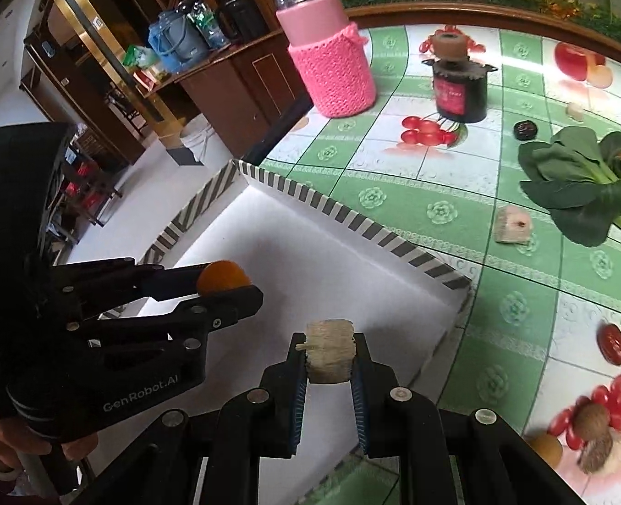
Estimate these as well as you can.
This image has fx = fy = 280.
> Which one's nearer, pixel [154, 170] or pixel [414, 332]?
pixel [414, 332]
> Given 3 inches, is pixel [456, 47] nearer the camera than that? (yes/no)
No.
> Camera-to-pixel [97, 174] range? (in inches) Just the number.
94.6
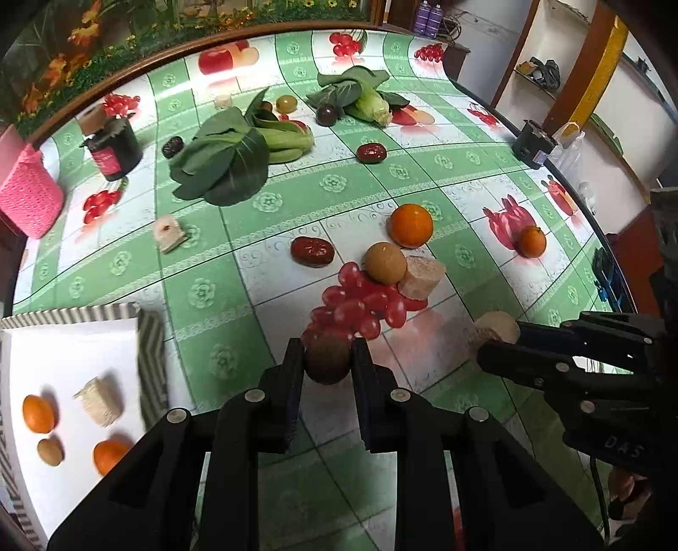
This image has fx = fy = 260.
> Which one's nearer, pixel [134, 289] or pixel [129, 204]?
pixel [134, 289]
> Given 20 inches, is pixel [472, 79] nearer the camera than that? (yes/no)
No.
> Camera-to-pixel [444, 93] range? (in inches) Just the number.
14.1
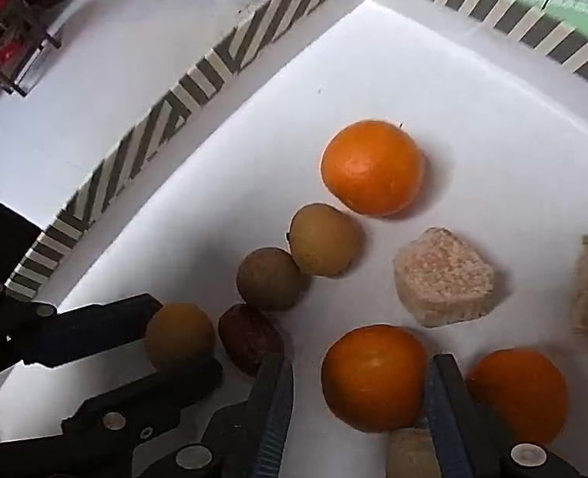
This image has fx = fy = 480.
> Which one's nearer, pixel [238, 82] or pixel [574, 182]?
pixel [574, 182]
> Given 4.4 inches, is pixel [200, 386] nearer the camera than that? (yes/no)
No.
> Camera-to-pixel [111, 59] range? (in inches) Just the number.
81.0
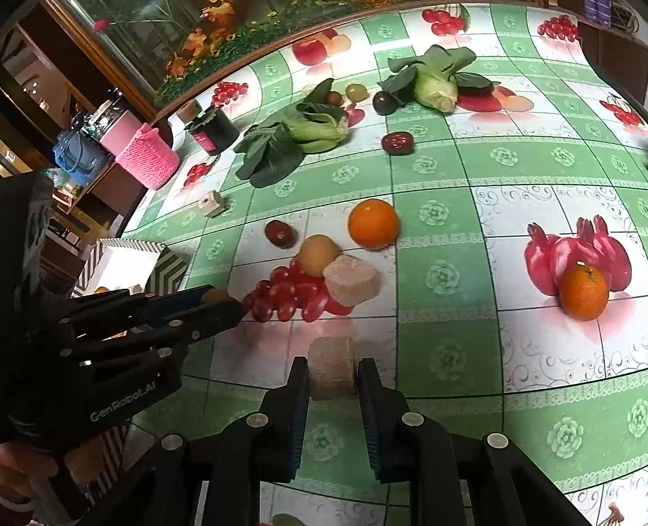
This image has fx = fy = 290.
> Which one's nearer, pixel [122, 378] or pixel [412, 283]?
pixel [122, 378]
> Given 4 inches, is pixel [298, 218] nearer the camera than that? (yes/no)
No.
> Camera-to-pixel [326, 110] range? (in inches) Just the number.
10.7
